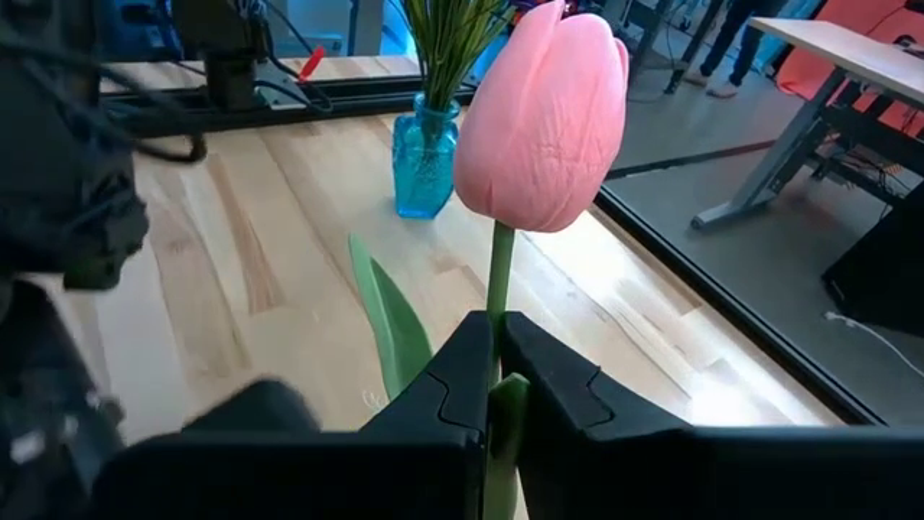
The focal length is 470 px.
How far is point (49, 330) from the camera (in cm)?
19.1
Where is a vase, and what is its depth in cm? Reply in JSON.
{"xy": [425, 137], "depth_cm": 45.5}
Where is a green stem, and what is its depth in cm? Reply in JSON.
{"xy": [506, 233], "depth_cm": 10.6}
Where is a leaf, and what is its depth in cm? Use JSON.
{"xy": [508, 396], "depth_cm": 8.8}
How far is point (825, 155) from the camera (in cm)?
256.2
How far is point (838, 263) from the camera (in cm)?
211.1
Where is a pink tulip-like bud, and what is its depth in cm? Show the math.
Location: (540, 135)
Edge pixels: (480, 88), (616, 150)
Size in the image = sqrt((616 - 480)^2 + (150 - 88)^2) = 149 px
Actual size: about 3.2 cm
Distance from the camera = focal length * actual size / size in the image = 470 * 3.2 / 149 = 10.1 cm
